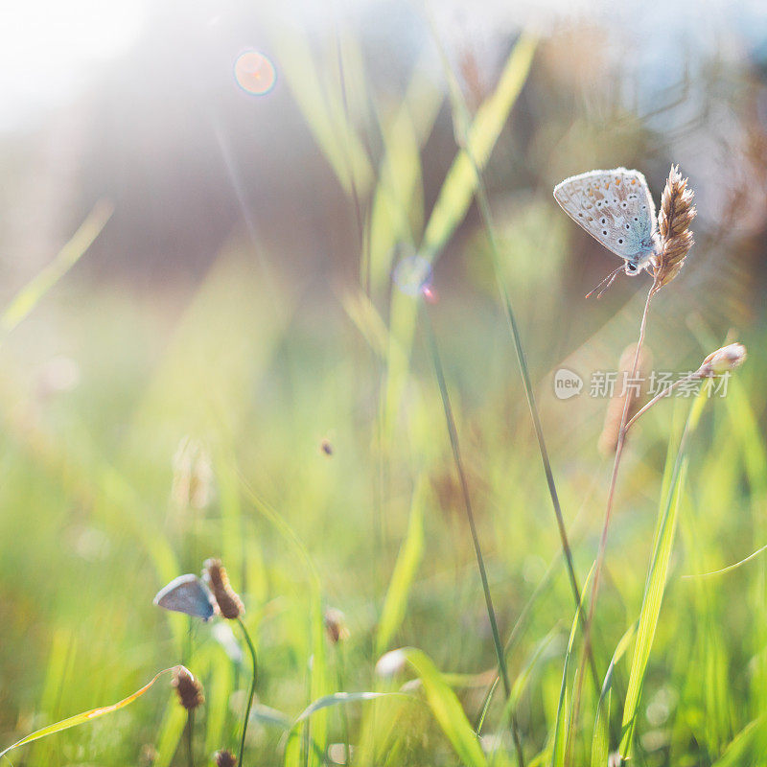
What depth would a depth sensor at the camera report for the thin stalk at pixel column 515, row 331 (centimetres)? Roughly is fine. 14 cm
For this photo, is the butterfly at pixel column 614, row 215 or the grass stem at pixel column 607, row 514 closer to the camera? the grass stem
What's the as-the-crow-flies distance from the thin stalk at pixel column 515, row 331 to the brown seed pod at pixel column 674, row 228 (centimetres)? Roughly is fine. 3 cm
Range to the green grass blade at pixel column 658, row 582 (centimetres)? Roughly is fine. 14 cm
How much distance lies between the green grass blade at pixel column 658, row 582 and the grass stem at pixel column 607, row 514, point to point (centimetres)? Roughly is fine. 2 cm
